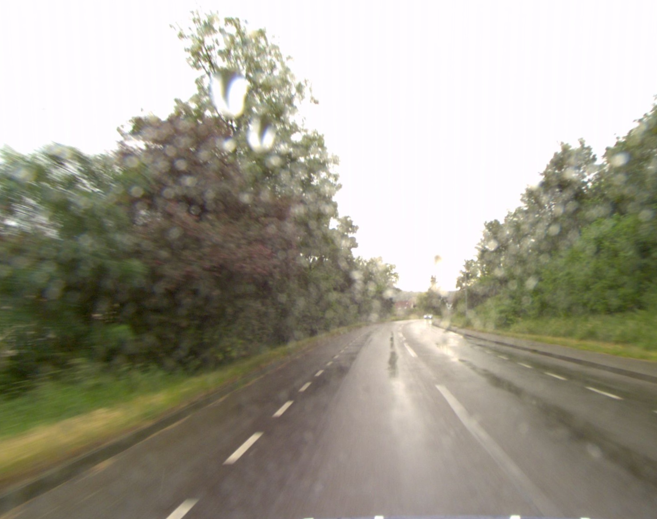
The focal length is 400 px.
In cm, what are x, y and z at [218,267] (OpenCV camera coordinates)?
(-214, 22, 858)

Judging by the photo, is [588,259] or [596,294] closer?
[596,294]

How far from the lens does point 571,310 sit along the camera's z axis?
58.6 ft

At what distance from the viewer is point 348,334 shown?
96.6 ft

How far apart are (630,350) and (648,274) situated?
5145 mm

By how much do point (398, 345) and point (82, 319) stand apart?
13956 mm

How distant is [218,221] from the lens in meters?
10.8

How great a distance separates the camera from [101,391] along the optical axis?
6705mm

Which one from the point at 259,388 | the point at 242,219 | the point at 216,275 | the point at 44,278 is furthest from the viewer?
the point at 242,219

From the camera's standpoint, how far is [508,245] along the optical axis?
3606 cm

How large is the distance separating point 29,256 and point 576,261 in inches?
881

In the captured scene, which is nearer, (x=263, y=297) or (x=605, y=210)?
(x=263, y=297)

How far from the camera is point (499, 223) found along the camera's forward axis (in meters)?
36.0

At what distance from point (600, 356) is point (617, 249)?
26.1 feet

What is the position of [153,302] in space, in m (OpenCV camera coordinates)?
(-3.33, 0.89, 8.31)

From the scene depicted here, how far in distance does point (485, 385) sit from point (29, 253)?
8.78 metres

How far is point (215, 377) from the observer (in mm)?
9559

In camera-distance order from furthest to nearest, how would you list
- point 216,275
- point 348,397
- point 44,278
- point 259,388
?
point 259,388, point 216,275, point 348,397, point 44,278

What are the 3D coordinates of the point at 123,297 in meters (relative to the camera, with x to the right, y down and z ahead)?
(-4.01, 0.82, 8.67)

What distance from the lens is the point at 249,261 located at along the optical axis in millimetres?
9095

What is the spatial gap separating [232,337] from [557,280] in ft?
56.9

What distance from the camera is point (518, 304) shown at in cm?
2519

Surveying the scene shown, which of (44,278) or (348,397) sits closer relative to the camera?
(44,278)
